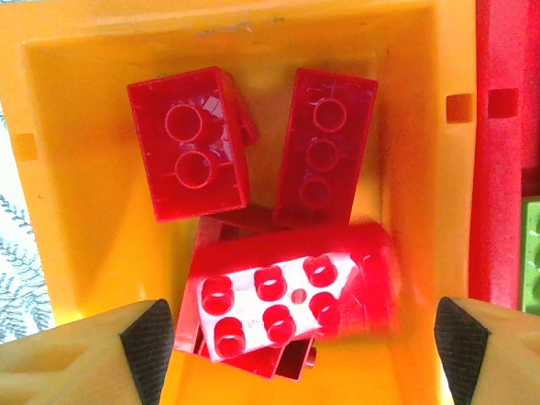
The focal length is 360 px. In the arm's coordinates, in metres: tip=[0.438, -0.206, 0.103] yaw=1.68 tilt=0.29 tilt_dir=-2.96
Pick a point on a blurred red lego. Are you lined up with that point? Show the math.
Blurred red lego: pixel (293, 299)
Spot straight below the gripper: (304, 277)
Gap right in the image ≈ -0.004 m
Gap up in the image ≈ -0.008 m
Image right, in the arm's axes = (cos(yaw), sin(yaw)) = (cos(1.68), sin(1.68)) = (-0.109, 0.994)
Image up, in the arm's axes = (-sin(yaw), cos(yaw)) = (-0.994, -0.109)
Move = gap right * image right + gap up * image up = -0.004 * (-0.109, 0.994) + (-0.008) * (-0.994, -0.109) = (0.008, -0.003) m
New position = tip + move = (0.438, -0.206) + (0.008, -0.003) = (0.446, -0.209) m
Length of the move = sqrt(0.008^2 + (-0.003)^2) = 0.009 m
Lined up (within 0.02 m)? 0.009 < 0.02, so yes
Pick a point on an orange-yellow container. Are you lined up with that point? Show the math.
Orange-yellow container: pixel (73, 194)
Spot straight below the gripper: (304, 277)
Gap right in the image ≈ -0.066 m
Gap up in the image ≈ 0.031 m
Image right, in the arm's axes = (cos(yaw), sin(yaw)) = (cos(1.68), sin(1.68)) = (-0.109, 0.994)
Image up, in the arm's axes = (-sin(yaw), cos(yaw)) = (-0.994, -0.109)
Move = gap right * image right + gap up * image up = -0.066 * (-0.109, 0.994) + 0.031 * (-0.994, -0.109) = (-0.024, -0.069) m
New position = tip + move = (0.438, -0.206) + (-0.024, -0.069) = (0.414, -0.275) m
Length of the move = sqrt((-0.024)^2 + (-0.069)^2) = 0.073 m
Lined up (within 0.02 m)? 0.073 >= 0.02, so no
